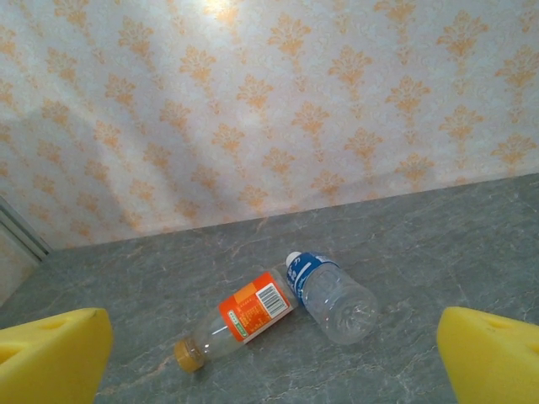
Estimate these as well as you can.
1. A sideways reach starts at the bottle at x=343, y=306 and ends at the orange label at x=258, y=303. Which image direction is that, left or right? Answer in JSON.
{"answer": "left"}
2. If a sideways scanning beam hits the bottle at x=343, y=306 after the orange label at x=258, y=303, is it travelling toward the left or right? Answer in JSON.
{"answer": "right"}
